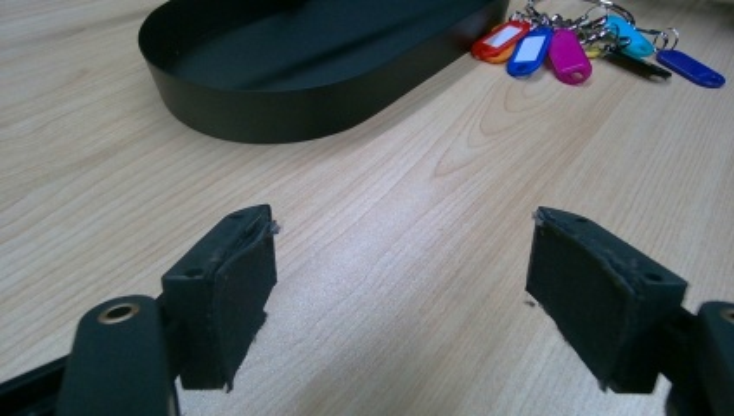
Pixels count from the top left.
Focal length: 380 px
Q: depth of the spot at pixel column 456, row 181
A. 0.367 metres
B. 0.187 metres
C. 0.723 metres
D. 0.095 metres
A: B.
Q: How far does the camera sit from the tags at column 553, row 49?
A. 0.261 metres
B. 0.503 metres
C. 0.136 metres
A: A.
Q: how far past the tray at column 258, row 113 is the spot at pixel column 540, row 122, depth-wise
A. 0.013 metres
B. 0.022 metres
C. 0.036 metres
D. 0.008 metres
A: C.
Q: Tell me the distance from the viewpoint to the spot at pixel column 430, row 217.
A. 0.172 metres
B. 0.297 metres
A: A.
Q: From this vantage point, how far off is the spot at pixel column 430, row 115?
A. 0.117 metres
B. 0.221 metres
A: B.
